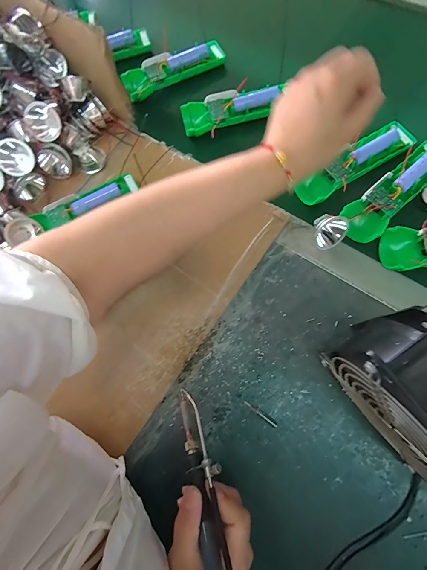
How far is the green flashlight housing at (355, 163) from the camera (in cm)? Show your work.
Endpoints: (299, 199), (406, 129)
Actual span ~ 16.5 cm
Apparent span = sqrt((406 - 299)**2 + (199 - 129)**2) = 128 px
Focal length ~ 280 px
Distance = focal length * actual span / apparent span = 280 * 16.5 / 128 = 36.1 cm
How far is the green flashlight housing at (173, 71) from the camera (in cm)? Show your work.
Endpoints: (125, 89), (221, 47)
Actual span ~ 16.8 cm
Apparent span = sqrt((221 - 125)**2 + (89 - 47)**2) = 105 px
Distance = focal length * actual span / apparent span = 280 * 16.8 / 105 = 44.8 cm
